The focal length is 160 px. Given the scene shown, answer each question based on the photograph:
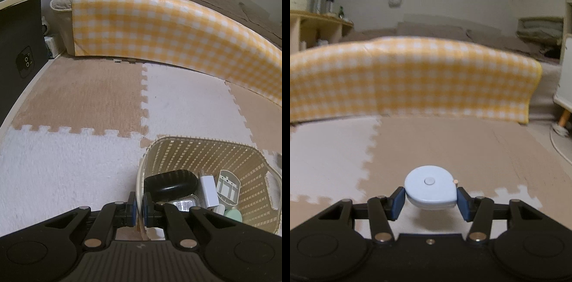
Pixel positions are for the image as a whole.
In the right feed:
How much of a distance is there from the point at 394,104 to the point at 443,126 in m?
0.147

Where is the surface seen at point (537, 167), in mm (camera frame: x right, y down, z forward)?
(235, 56, 295)

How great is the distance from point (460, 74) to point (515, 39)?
5.559ft

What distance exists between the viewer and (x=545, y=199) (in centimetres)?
22.1

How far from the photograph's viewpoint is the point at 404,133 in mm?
375

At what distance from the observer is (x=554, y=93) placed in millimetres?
461

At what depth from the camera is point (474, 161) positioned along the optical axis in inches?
12.04

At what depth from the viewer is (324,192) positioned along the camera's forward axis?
0.214 metres

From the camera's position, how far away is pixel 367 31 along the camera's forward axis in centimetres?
121.7

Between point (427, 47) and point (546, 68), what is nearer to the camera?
point (427, 47)

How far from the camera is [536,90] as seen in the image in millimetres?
446

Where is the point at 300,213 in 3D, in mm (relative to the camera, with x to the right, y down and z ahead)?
(-204, 108, 169)

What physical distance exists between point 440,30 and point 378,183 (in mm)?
1600

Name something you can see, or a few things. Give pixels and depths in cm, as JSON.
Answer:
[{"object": "floor mat", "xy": [472, 152], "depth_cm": 33.0}]

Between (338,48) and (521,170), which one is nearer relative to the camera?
(521,170)

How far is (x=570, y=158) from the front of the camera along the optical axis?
34.2 centimetres

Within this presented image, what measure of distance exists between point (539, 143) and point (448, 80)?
12.10 inches

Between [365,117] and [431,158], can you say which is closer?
[431,158]
